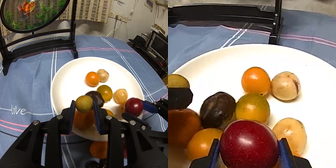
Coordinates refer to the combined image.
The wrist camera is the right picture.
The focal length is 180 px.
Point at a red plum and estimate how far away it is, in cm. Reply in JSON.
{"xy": [249, 149], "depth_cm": 9.7}
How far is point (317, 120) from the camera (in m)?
0.21
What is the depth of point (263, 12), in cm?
36.9
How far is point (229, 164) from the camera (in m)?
0.10
